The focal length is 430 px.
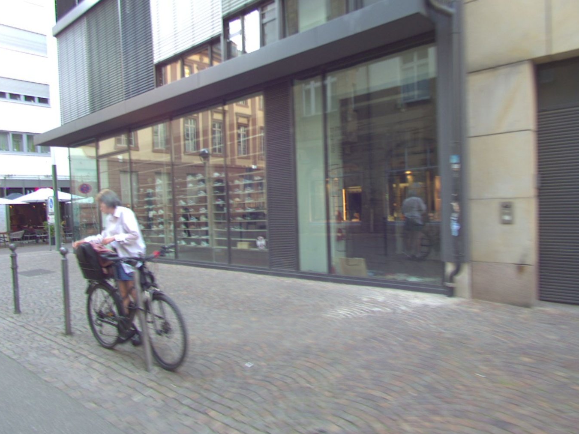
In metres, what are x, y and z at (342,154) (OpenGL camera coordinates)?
(1.01, 1.17, -8.30)

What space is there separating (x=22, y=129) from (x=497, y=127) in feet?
83.1

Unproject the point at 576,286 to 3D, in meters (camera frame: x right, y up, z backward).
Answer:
(3.65, -0.86, -5.64)

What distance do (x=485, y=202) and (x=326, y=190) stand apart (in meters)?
2.63

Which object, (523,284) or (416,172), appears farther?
(416,172)

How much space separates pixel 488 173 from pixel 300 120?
12.1 ft

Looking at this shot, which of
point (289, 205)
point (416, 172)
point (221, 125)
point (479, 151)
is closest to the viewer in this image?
point (479, 151)

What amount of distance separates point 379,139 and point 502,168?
12.4 metres

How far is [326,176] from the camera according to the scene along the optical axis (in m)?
7.66

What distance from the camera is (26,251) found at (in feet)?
60.0

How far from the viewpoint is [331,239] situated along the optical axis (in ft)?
25.0

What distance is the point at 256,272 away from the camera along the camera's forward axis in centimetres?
888

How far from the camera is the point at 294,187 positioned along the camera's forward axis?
8127mm

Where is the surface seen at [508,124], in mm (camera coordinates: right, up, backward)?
(2842, 1174, -5705)

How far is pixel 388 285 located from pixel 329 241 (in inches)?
52.9

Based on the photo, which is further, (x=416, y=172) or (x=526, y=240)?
(x=416, y=172)

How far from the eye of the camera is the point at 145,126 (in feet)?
40.4

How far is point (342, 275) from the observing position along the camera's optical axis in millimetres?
7539

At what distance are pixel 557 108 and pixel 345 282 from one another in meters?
3.94

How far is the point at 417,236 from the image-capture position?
1166cm

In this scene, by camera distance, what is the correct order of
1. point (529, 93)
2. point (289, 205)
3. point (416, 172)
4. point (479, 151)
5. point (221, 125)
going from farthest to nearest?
point (416, 172) → point (221, 125) → point (289, 205) → point (479, 151) → point (529, 93)

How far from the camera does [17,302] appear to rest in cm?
733
